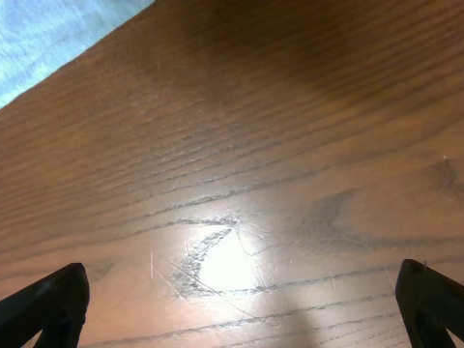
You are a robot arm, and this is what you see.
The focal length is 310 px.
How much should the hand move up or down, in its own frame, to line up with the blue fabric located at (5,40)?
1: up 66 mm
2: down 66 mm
1
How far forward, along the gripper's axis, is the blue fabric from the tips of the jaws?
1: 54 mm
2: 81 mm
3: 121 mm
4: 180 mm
3
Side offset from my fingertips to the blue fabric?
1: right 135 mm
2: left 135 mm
2
